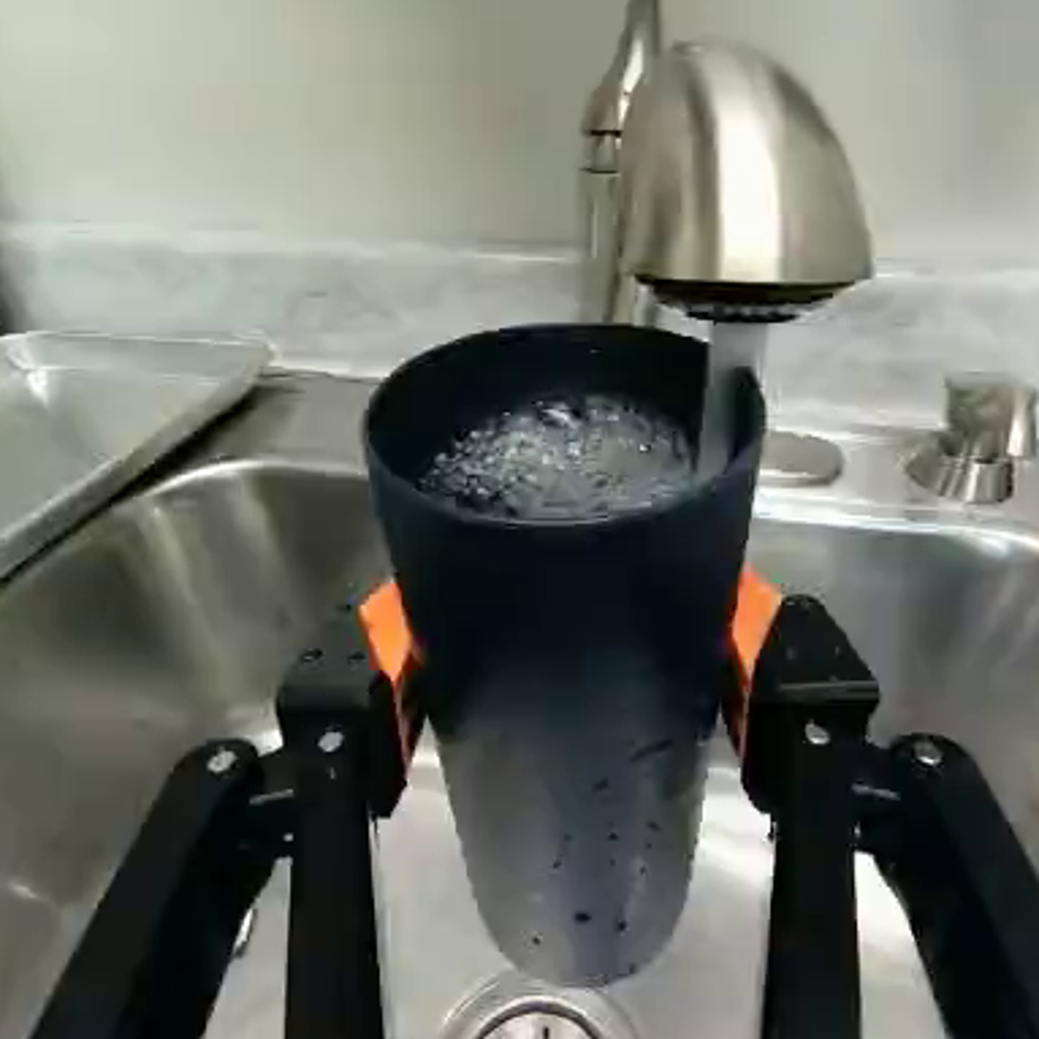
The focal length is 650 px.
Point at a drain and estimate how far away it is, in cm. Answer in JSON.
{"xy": [522, 1029], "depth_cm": 32.6}
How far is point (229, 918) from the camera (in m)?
0.113
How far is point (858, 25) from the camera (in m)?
0.356
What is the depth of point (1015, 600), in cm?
32.7
